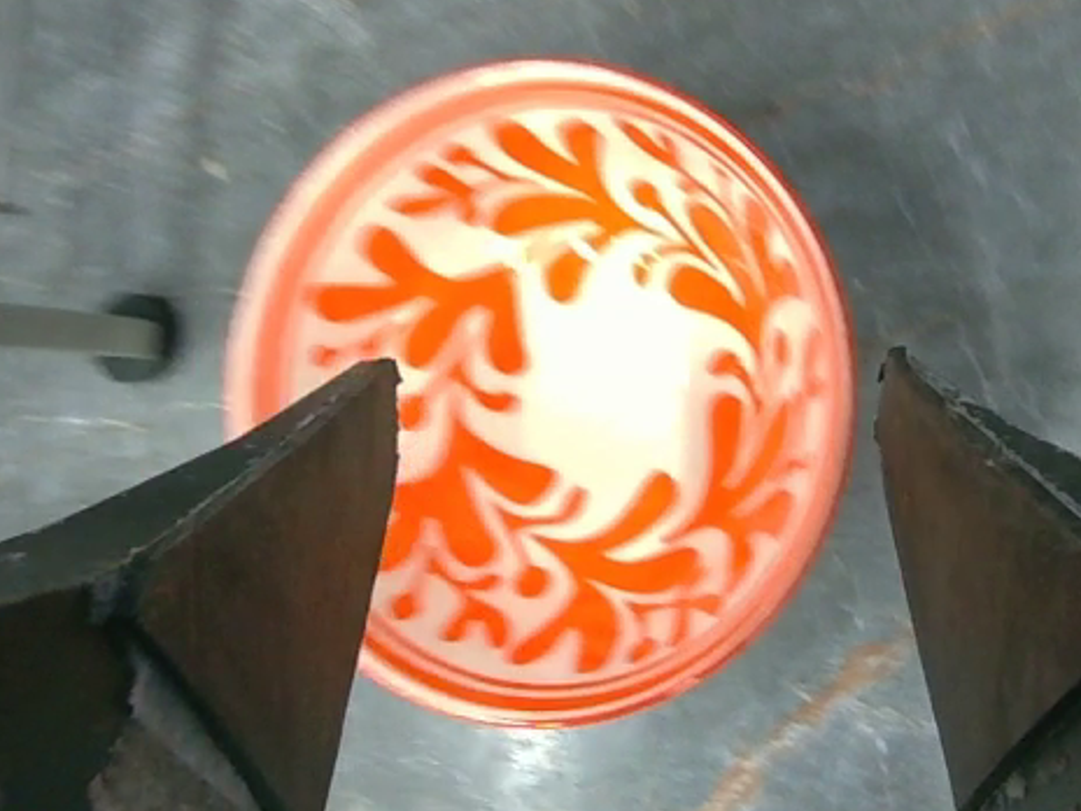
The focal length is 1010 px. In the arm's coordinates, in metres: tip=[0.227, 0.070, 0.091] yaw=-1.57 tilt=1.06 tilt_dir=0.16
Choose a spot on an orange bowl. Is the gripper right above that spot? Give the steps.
Orange bowl: at (539, 238)
Where the gripper would land: (719, 391)
Offset right in the image ≈ -0.037 m
Offset up in the image ≈ 0.033 m
Image right, in the arm's axes = (cos(yaw), sin(yaw)) = (cos(-1.57), sin(-1.57)) = (0.001, -1.000)
Image up, in the arm's axes = (-sin(yaw), cos(yaw)) = (1.000, 0.001)
Move = offset right × image right + offset up × image up = -0.037 × (0.001, -1.000) + 0.033 × (1.000, 0.001) = (0.033, 0.037) m
Goal = tip + move = (0.227, 0.070) + (0.033, 0.037) = (0.260, 0.107) m
Length of the move = √(0.033² + 0.037²) = 0.050 m
Lined up (within 0.02 m)? 0.050 ≥ 0.02, so no
